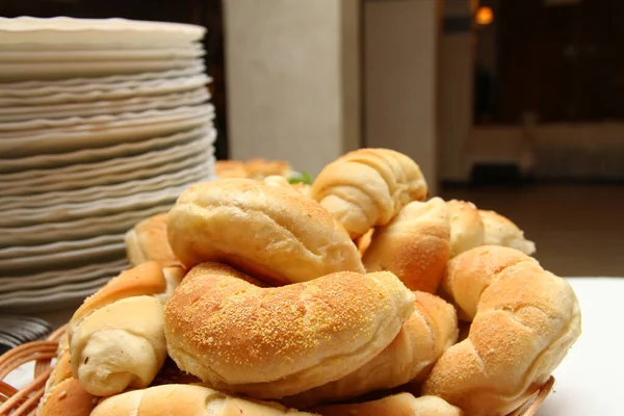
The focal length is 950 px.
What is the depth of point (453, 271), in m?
0.571
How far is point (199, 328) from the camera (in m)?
0.451
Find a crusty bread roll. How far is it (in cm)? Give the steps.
Position in the image: (281, 328)
Opposite edges: (166, 336), (410, 313)
Apparent size = √((410 − 166)² + (336 − 313)²) = 245 px
True size ≈ 11.5 cm
Depth = focal length × true size ÷ apparent size = 950 × 11.5 ÷ 245 = 44.6 cm
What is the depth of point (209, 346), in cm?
44.4
